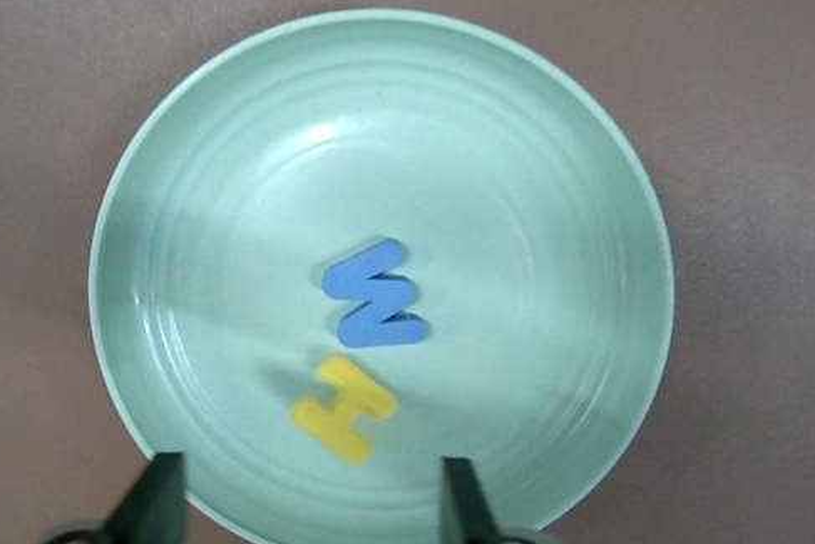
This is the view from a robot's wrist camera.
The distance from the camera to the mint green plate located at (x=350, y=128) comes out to 9.0 inches.
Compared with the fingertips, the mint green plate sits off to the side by 0.4 inches right.
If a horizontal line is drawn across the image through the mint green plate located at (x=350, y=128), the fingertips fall below it.
